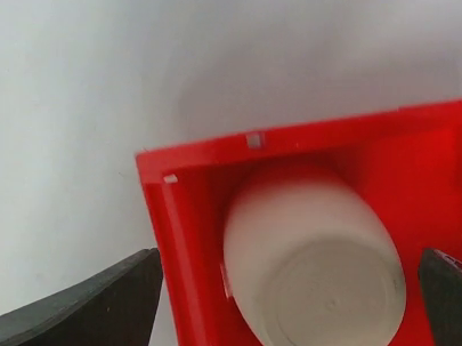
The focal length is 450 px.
The beige cup near x=314, y=266 appears at a camera distance of 0.142 m.
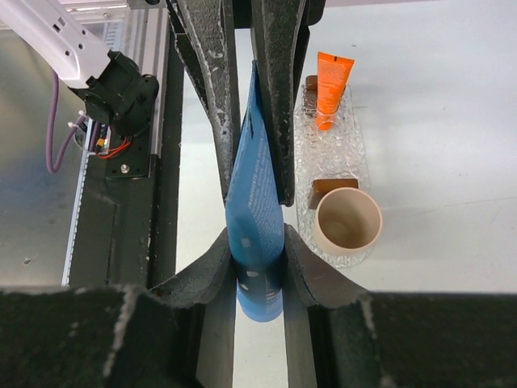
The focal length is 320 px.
The tube near x=334, y=69 appears at a camera distance of 0.393 m.
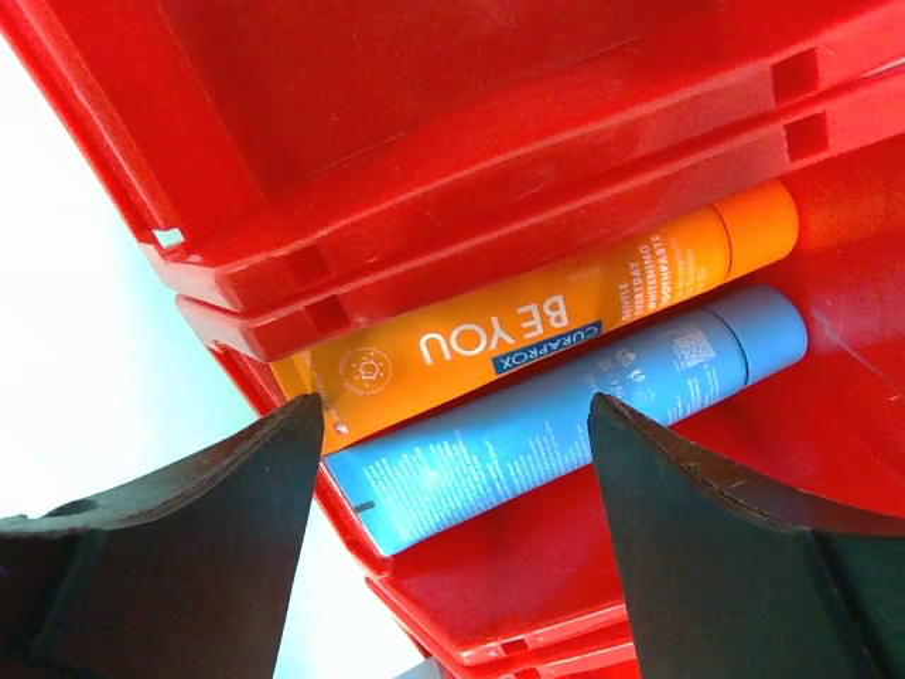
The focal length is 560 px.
The orange toothpaste tube near x=385, y=374 appears at a camera distance of 0.151 m.
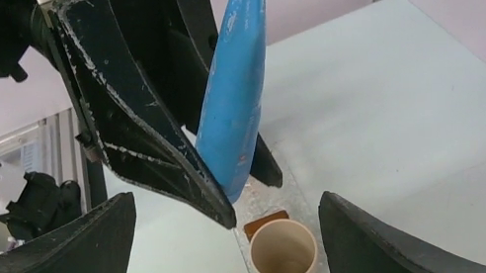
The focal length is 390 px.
The blue toothpaste near x=230, y=114 appears at a camera distance of 0.139 m.
